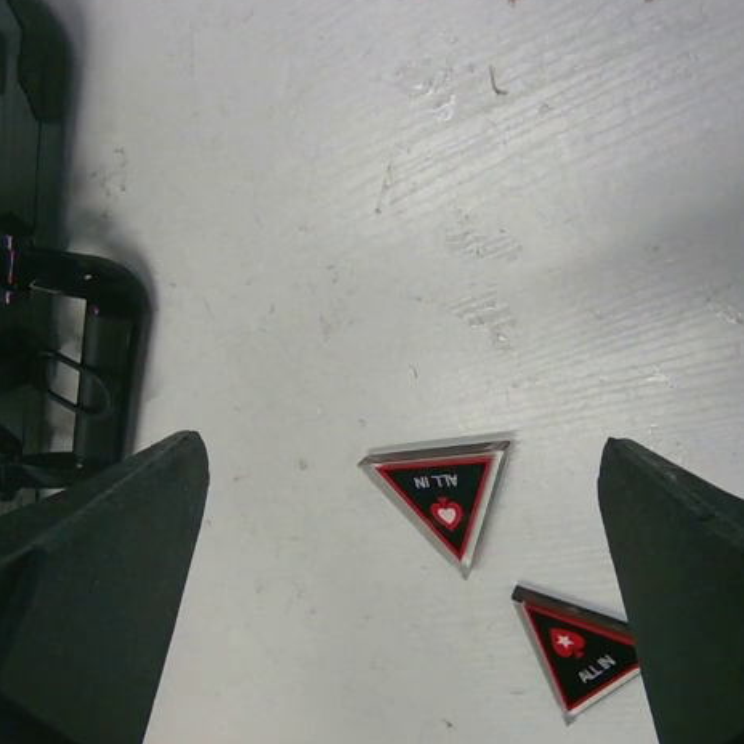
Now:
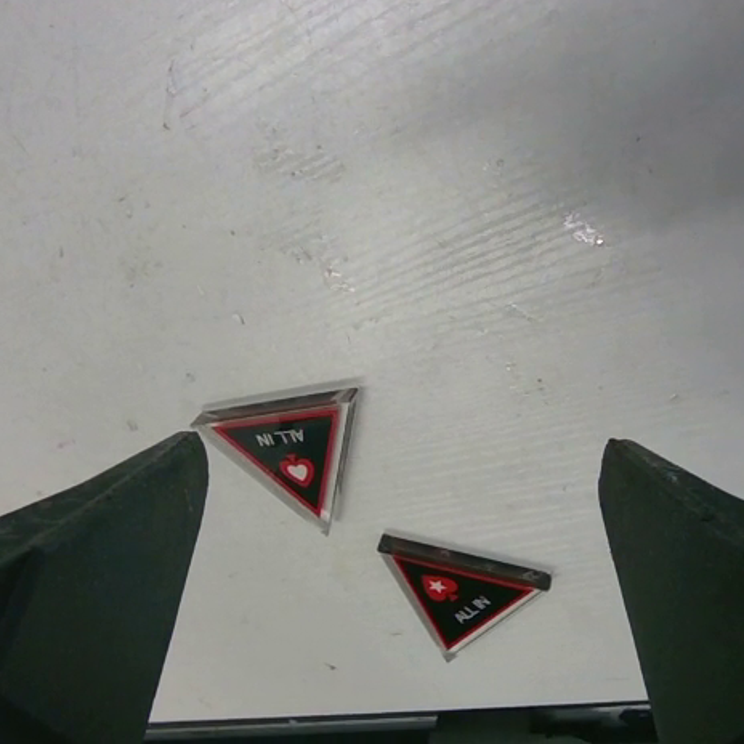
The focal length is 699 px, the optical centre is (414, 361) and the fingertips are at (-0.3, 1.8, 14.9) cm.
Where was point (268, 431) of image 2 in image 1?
[425, 474]
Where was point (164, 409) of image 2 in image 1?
[334, 451]
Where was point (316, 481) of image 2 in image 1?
[462, 526]
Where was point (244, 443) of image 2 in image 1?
[403, 484]
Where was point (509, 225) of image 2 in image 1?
[659, 302]
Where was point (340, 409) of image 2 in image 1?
[494, 458]
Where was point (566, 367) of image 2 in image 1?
[704, 433]
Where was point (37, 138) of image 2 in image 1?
[273, 217]
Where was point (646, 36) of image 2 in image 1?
out of view
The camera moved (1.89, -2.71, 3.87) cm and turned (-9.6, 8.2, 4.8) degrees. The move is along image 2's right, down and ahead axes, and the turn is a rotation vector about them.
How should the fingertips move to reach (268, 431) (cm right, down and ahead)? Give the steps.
Same point in image 1: (425, 474)
Lens distortion: small
With the camera's turn undone = (425, 474) rotated by (9.6, -8.2, -4.8) degrees = (329, 359)
Disparity in y = 359 - 431 = -72 px
Pixels from centre = 359 - 361 = -2 px
Depth = (focal length · move down - pixels from centre · move ahead) / disparity = (699 · (-2.71) - (-2) · 3.87) / (-72) = (-1894.29 - (-7.74)) / (-72) = -1886.55 / (-72) = 26.2 cm
Right of the camera = (x - centre x) · depth / focal length = (268 - 414) · 26.2 / 699 = -5.5 cm
Down from the camera = (y - centre y) · depth / focal length = (431 - 361) · 26.2 / 699 = 2.6 cm
From the fingertips = (right, down, depth) - fingertips = (-5.5, 2.6, 26.2) - (-0.3, 1.8, 14.9) = (-5.2, 0.8, 11.3) cm
If I closed now, would that point be between the fingertips? no
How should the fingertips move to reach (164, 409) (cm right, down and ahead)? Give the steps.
Same point in image 1: (334, 451)
Lens distortion: small
With the camera's turn undone = (334, 451) rotated by (9.6, -8.2, -4.8) degrees = (234, 345)
Disparity in x = 234 - 164 = 70 px
Pixels from centre = 234 - 414 = -180 px
Depth = (focal length · move right - pixels from centre · move ahead) / disparity = (699 · 1.89 - (-180) · 3.87) / 70 = (1321.11 - (-696.6)) / 70 = 2017.71 / 70 = 28.8 cm
Right of the camera = (x - centre x) · depth / focal length = (164 - 414) · 28.8 / 699 = -10.3 cm
Down from the camera = (y - centre y) · depth / focal length = (409 - 361) · 28.8 / 699 = 2.0 cm
From the fingertips = (right, down, depth) - fingertips = (-10.3, 2.0, 28.8) - (-0.3, 1.8, 14.9) = (-10.0, 0.2, 13.9) cm
If I closed now, would that point be between the fingertips? no
